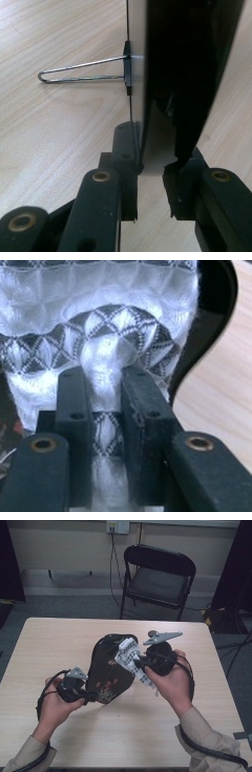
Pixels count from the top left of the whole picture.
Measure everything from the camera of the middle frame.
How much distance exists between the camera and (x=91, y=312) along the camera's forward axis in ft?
0.328

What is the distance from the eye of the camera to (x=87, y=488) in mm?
80

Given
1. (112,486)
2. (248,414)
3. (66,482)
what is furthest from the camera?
(248,414)

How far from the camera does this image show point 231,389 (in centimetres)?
34.8

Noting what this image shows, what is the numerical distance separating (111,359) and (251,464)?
0.254 meters

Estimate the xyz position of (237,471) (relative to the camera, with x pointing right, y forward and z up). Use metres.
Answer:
(0.021, 0.066, -0.016)

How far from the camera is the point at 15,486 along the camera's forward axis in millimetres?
57

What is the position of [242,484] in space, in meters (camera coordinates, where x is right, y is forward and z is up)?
(0.020, 0.063, -0.018)

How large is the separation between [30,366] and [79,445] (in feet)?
0.122

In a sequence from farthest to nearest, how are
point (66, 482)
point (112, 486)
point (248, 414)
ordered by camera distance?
point (248, 414) → point (112, 486) → point (66, 482)

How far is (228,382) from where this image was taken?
0.351 meters

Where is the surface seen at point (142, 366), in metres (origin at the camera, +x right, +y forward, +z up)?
(0.005, 0.105, 0.006)

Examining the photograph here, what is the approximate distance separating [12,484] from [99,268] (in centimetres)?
6.6

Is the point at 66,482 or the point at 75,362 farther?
the point at 75,362

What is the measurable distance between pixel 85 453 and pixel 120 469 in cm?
1.9

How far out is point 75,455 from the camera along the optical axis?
7.8 cm

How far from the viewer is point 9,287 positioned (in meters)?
0.089

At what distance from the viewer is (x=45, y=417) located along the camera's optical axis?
84 millimetres

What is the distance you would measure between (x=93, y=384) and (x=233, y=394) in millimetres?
272

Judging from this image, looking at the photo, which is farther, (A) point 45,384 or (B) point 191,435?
(A) point 45,384

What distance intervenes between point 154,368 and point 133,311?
0.020m

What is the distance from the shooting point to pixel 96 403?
0.097 metres
